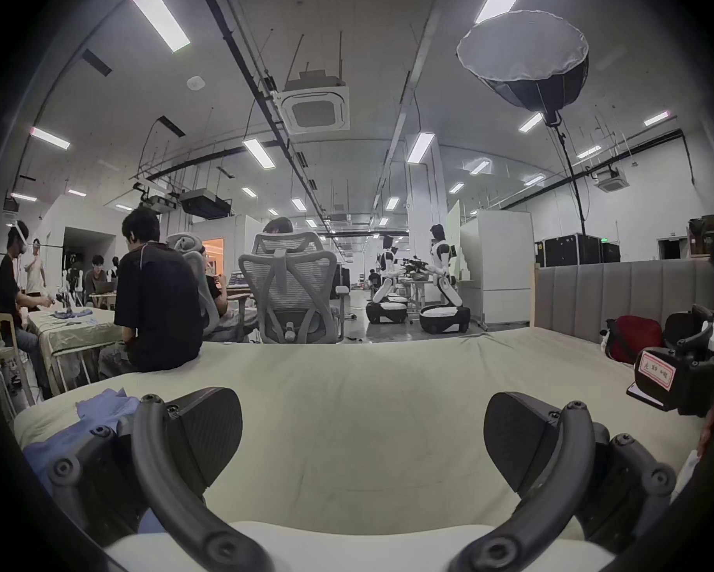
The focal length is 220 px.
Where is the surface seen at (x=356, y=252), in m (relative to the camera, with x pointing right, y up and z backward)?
(-0.031, 1.218, -7.897)

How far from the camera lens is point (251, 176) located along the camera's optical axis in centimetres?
641.6

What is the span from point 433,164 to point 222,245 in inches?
274.05

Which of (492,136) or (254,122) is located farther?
(492,136)

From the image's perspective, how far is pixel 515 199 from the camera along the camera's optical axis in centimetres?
648.5

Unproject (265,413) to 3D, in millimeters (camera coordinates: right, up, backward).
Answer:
(-225, -307, -454)

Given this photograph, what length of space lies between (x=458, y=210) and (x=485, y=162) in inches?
179.92

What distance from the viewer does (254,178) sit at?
652.4 cm

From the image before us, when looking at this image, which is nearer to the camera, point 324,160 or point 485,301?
point 485,301

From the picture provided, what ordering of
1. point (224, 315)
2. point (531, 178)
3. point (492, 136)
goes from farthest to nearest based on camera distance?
1. point (531, 178)
2. point (492, 136)
3. point (224, 315)

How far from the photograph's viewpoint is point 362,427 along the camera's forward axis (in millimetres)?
408

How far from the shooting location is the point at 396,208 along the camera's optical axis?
731.0 centimetres

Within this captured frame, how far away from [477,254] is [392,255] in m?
1.42

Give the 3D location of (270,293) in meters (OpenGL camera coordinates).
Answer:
(-0.452, -0.039, -1.111)

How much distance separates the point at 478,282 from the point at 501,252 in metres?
0.57

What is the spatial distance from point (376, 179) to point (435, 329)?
6.15 m

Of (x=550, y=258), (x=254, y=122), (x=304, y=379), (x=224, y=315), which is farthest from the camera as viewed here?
(x=254, y=122)

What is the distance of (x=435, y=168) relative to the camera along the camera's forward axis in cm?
559.8

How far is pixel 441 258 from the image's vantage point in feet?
9.35

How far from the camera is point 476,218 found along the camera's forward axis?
2.90 metres

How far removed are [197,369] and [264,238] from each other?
686 millimetres

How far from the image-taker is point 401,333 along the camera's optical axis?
298.5 cm

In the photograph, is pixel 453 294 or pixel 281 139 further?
pixel 281 139
